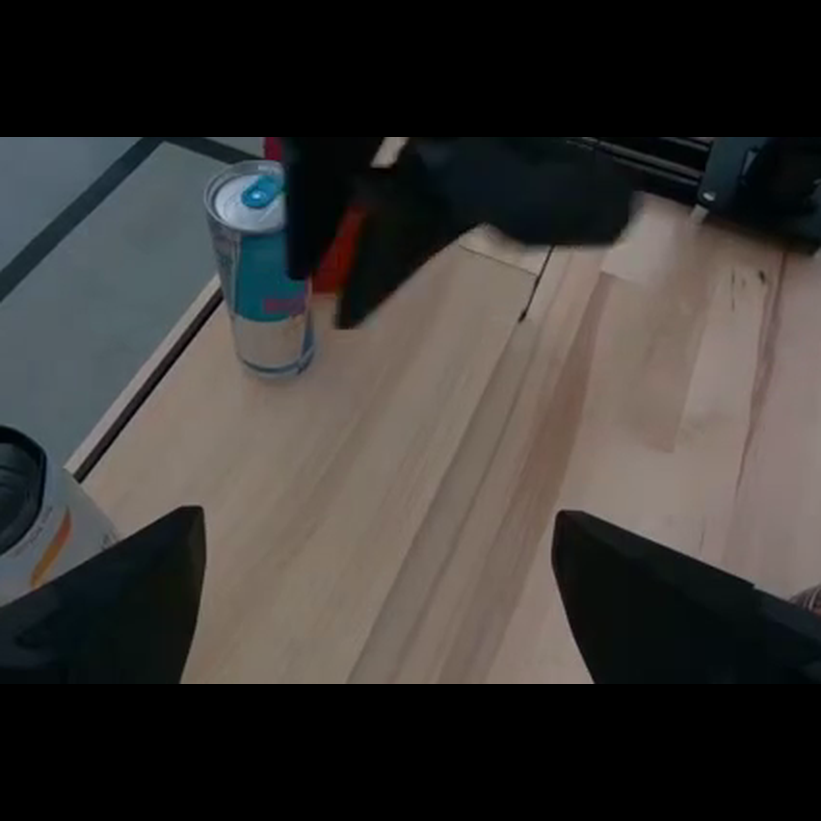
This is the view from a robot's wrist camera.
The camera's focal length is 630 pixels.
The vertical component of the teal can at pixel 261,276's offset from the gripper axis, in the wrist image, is 22mm up.
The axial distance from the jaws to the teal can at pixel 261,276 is 245mm.
